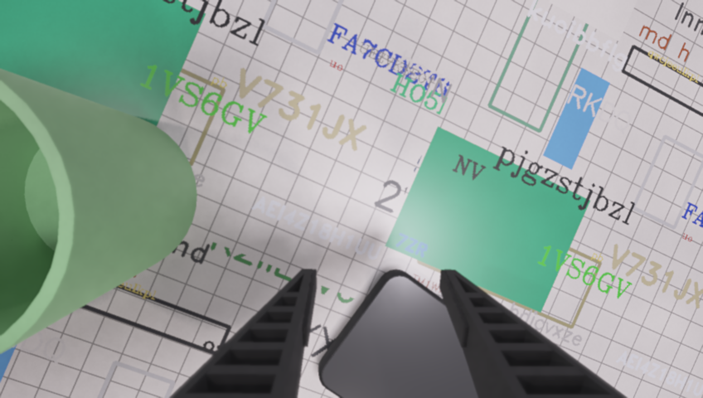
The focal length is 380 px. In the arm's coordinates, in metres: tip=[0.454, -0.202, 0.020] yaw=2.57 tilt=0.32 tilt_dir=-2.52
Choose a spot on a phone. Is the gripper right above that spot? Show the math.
Phone: pixel (398, 347)
Going straight down, the gripper lands at: (358, 251)
Gap right in the image ≈ 0.019 m
Gap up in the image ≈ -0.046 m
Image right, in the arm's axes = (cos(yaw), sin(yaw)) = (cos(2.57), sin(2.57)) = (-0.841, 0.541)
Image up, in the arm's axes = (-sin(yaw), cos(yaw)) = (-0.541, -0.841)
Move = gap right × image right + gap up × image up = 0.019 × (-0.841, 0.541) + (-0.046) × (-0.541, -0.841) = (0.009, 0.049) m
New position = tip + move = (0.454, -0.202) + (0.009, 0.049) = (0.463, -0.153) m
Distance to move = √(0.009² + 0.049²) = 0.050 m
Lined up (within 0.02 m)? 0.050 ≥ 0.02, so no
